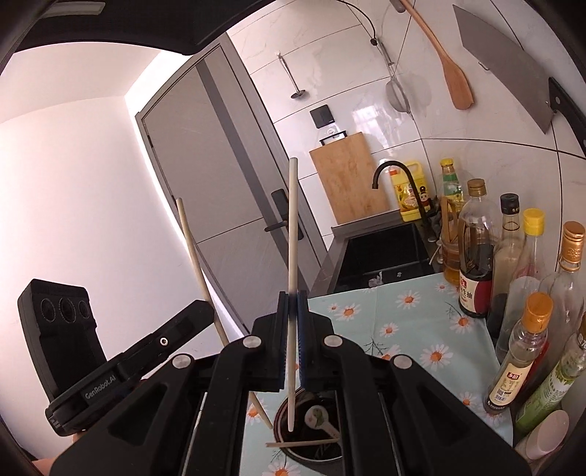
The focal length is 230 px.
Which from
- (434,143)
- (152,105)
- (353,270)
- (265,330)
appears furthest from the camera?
(152,105)

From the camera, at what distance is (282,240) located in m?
1.240

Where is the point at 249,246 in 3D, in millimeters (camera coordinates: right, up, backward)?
(-248, -22, -1343)

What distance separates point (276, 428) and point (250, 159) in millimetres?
1133

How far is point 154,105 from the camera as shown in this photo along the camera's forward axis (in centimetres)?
111.3

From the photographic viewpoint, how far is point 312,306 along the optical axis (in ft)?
2.060

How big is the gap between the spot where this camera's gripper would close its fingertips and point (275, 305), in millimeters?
1409

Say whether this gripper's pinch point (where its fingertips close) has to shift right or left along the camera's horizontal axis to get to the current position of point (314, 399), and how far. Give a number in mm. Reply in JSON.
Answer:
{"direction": "right", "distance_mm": 25}

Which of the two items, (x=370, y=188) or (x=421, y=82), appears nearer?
(x=421, y=82)

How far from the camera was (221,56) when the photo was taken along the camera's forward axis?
2.824 feet

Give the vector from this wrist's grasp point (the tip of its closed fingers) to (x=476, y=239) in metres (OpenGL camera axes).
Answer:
(0.315, 0.043, -0.157)

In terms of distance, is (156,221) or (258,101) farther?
(156,221)

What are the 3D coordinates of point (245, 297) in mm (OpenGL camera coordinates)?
(-317, -380, -1541)

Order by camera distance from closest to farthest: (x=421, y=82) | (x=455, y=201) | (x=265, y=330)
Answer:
(x=265, y=330)
(x=455, y=201)
(x=421, y=82)

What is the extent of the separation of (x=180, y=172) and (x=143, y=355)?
4.694 feet

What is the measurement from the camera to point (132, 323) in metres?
1.033

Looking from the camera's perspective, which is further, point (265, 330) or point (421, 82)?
point (421, 82)

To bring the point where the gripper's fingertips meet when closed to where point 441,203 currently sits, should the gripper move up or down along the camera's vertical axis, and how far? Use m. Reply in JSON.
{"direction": "up", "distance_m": 0.120}

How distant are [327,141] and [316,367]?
0.987m

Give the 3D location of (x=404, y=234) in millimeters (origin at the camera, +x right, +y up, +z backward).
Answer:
(491, 36, -882)

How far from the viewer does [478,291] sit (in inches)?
11.47

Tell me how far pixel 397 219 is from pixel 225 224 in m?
0.962

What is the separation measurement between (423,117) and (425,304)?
614mm

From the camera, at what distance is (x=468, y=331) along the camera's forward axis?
0.301 m

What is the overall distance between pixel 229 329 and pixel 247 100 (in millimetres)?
1624

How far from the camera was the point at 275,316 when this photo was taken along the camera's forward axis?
3.80 inches

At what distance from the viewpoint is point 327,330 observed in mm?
88
